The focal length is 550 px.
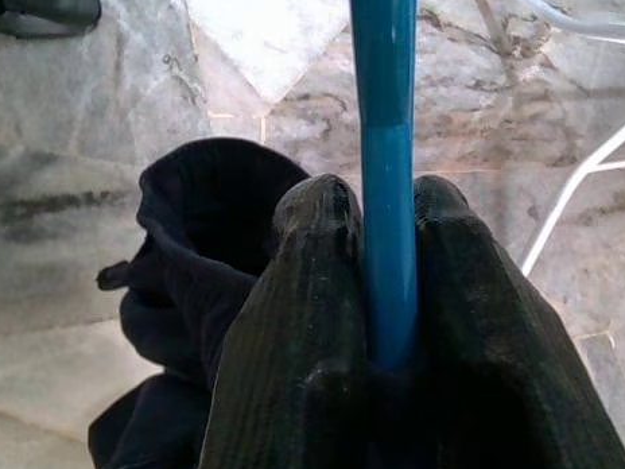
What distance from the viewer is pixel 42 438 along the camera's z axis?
2.237ft

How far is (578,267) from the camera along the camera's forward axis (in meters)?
0.959

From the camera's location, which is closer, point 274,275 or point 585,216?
point 274,275

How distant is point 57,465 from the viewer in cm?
68.7

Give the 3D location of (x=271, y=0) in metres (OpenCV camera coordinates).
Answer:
(-0.059, -0.338, 0.772)

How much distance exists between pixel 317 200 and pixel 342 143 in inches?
29.16

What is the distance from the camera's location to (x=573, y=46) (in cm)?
97.3

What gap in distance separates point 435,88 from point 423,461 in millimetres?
868

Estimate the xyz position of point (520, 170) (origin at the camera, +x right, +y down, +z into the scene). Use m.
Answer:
(0.363, -0.112, 0.924)

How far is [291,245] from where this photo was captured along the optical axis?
7.1cm

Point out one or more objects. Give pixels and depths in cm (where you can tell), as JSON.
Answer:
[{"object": "blue bar", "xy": [380, 16], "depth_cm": 6.2}, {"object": "dark garment", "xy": [190, 232]}]

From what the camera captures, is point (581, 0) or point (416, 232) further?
point (581, 0)

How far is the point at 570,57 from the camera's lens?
97.0cm

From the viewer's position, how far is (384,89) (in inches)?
2.54

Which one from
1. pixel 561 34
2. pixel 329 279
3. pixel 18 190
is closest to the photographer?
pixel 329 279

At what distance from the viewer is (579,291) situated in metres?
0.959

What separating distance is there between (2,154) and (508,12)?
0.817 meters

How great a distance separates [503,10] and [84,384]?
2.863ft
